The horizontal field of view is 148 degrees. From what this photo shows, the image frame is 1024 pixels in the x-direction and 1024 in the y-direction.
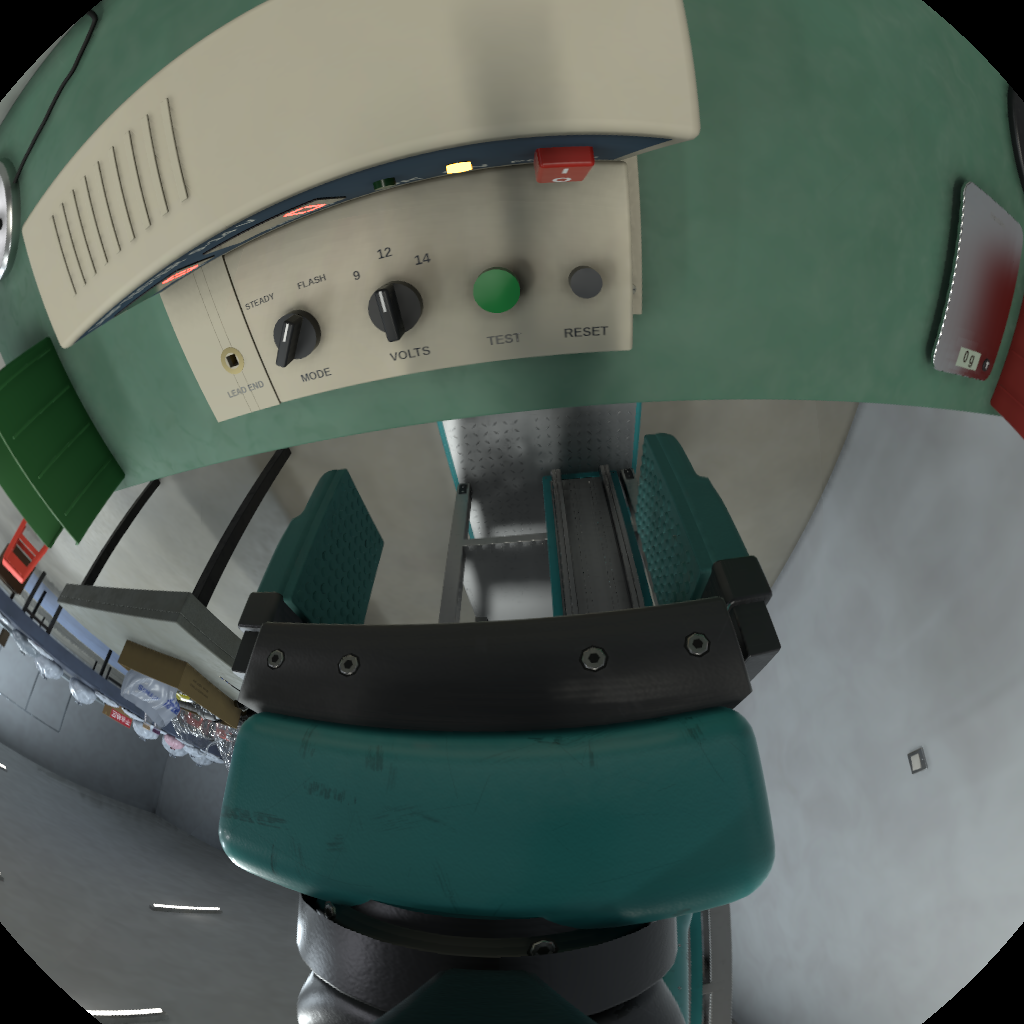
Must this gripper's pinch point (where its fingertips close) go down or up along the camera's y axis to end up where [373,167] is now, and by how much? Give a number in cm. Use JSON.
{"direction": "up", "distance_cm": 10.6}

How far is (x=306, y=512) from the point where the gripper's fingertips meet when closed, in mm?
62

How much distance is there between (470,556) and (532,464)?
0.32 metres

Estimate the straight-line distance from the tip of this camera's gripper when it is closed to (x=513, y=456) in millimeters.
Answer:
994

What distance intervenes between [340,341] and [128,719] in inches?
269.03

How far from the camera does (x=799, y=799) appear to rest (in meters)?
1.29

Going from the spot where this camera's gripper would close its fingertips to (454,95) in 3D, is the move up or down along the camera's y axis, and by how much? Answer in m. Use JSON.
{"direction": "up", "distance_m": 0.117}

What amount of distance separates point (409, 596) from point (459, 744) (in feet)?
6.31

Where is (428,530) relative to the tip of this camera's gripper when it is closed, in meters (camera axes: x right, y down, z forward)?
(-0.325, 0.079, 1.405)

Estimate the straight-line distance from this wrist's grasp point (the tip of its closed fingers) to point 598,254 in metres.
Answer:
0.16

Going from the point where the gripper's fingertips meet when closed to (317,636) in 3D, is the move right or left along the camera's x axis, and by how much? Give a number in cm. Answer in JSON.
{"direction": "left", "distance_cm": 3.4}

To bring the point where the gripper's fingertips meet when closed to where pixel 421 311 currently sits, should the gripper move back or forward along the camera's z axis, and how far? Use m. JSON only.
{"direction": "forward", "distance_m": 0.075}

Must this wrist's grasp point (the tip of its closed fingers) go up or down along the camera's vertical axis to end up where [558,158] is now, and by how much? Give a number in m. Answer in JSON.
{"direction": "up", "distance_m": 0.128}

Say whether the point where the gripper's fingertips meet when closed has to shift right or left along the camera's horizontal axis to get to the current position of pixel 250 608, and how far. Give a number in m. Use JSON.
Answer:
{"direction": "left", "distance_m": 0.061}

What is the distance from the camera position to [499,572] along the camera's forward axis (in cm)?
107.7

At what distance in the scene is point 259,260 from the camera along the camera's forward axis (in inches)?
6.89

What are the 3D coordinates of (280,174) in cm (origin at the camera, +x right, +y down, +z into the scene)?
(-7.7, -11.2, 8.1)

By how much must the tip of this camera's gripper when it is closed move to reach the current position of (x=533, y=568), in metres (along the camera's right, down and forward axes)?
(0.063, 0.159, 0.933)

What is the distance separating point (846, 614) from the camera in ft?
3.96

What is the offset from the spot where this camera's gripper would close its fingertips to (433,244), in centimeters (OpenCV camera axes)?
(-3.9, -14.3, 5.1)
